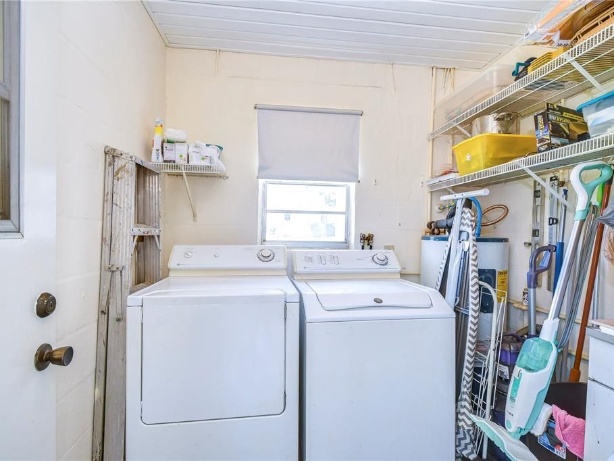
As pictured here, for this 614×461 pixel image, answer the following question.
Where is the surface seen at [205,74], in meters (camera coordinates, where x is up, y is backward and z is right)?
(1.20, -2.13, -0.79)

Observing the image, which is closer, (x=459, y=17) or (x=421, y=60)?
(x=459, y=17)

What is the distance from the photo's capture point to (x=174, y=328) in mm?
1229

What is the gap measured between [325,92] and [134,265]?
1.88 meters

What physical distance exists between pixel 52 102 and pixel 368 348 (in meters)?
1.53

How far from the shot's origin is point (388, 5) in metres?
1.69

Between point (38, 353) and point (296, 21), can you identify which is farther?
point (296, 21)

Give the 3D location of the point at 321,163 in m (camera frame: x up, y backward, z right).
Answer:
(0.54, -2.24, 0.12)

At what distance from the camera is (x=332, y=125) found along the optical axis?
225 centimetres

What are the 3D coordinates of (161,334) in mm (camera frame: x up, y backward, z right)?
(-459, -1219, -644)

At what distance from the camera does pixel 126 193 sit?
1.33 m

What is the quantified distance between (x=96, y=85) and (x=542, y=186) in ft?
8.39

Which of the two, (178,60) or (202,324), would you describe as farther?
(178,60)

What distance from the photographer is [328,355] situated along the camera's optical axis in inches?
52.3

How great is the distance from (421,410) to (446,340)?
14.6 inches

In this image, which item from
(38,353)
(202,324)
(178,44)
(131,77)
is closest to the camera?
(38,353)

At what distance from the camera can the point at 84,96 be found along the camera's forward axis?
114 centimetres

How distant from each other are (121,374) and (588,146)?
229 centimetres

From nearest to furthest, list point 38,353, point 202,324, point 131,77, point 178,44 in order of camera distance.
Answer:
point 38,353, point 202,324, point 131,77, point 178,44

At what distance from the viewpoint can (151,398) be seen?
1219 millimetres

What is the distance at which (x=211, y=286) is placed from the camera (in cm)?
146

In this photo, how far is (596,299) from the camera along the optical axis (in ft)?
4.90

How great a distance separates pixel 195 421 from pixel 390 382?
3.06 ft
